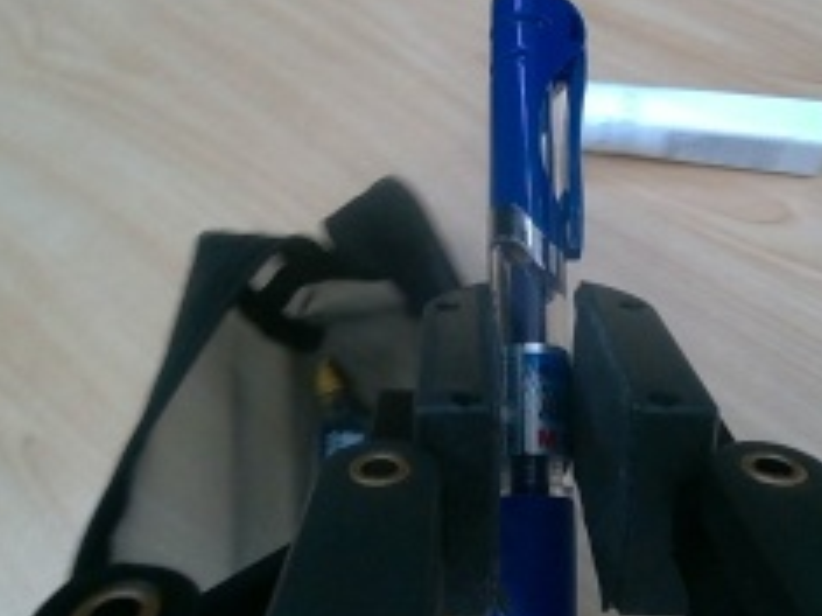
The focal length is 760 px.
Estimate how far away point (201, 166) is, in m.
0.31
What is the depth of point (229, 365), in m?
0.23
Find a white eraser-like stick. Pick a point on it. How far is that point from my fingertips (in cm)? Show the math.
Where the fingertips would meet: pixel (517, 362), depth ≈ 11.2 cm
White eraser-like stick: pixel (711, 127), depth ≈ 25.7 cm
Ahead = object depth - fingertip depth = 25.7 - 11.2 = 14.5 cm
Right of the fingertips ≈ 7.7 cm
Down from the fingertips ≈ -7.1 cm
Distance = sqrt(ahead^2 + right^2 + down^2) = sqrt(14.5^2 + 7.7^2 + (-7.1)^2) = 17.9 cm
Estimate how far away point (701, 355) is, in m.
0.24
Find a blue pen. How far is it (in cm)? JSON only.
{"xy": [533, 250], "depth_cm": 10.8}
